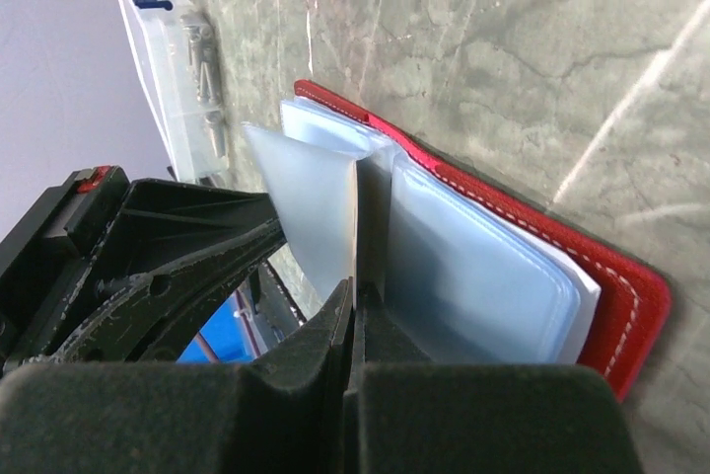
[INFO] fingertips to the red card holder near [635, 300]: 9.1 cm
